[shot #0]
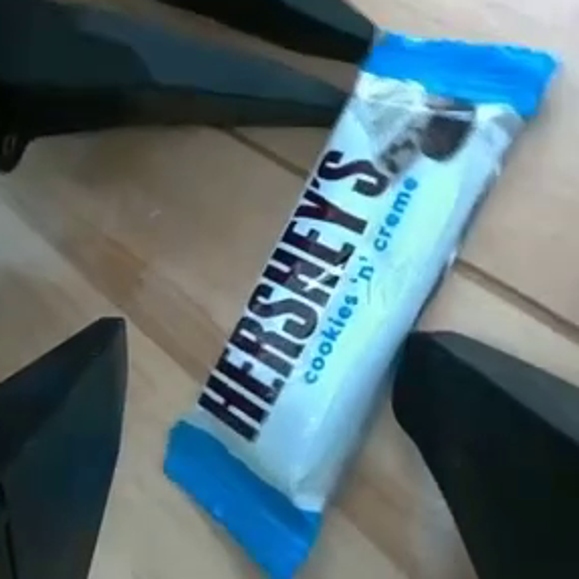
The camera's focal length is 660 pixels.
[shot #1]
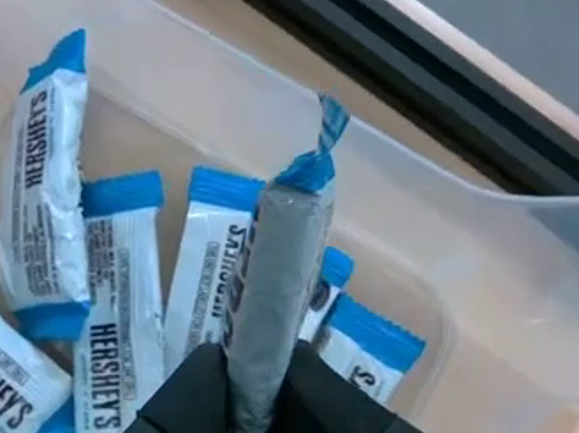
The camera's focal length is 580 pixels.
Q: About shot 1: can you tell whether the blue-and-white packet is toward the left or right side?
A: left
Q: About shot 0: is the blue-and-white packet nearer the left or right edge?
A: right
